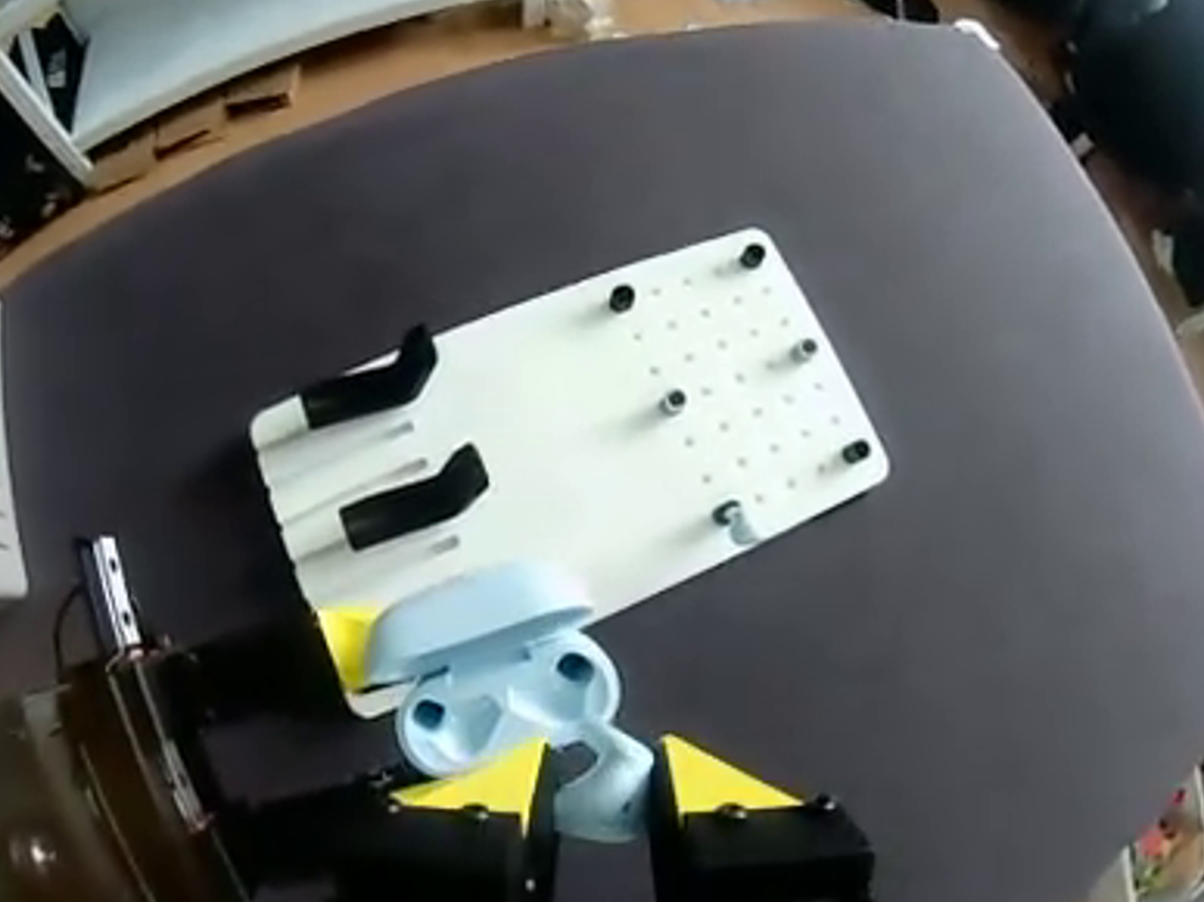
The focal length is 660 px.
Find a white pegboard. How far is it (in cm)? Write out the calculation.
Position in the image: (611, 483)
Edges: (505, 312), (628, 604)
Size in pixels = √((628 − 505)² + (604 − 312)²) = 317 px
Physical size ≈ 15.7 cm
Distance = focal length × physical size ÷ size in pixels = 660 × 15.7 ÷ 317 = 32.7 cm
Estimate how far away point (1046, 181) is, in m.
0.41
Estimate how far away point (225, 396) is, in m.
0.30
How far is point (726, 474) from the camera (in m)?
0.32
